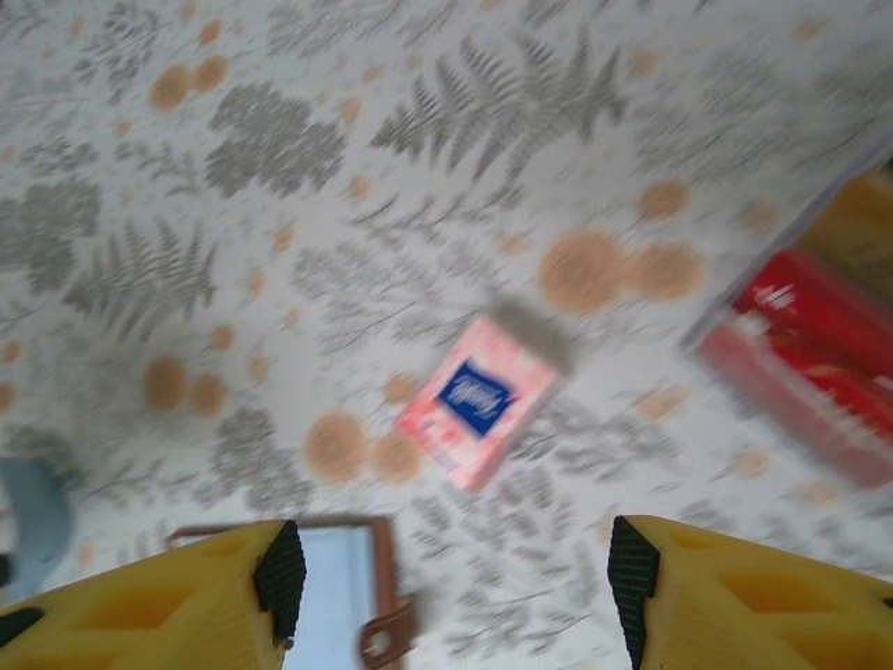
Measured sideways from the fingers, the position of the red box at pixel (823,363) is 14.0 centimetres to the right.
The remaining forward travel before the fingers are even with the red box at pixel (823,363) is 10.9 centimetres.
The pack at pixel (482,398) is positioned to the gripper's right.
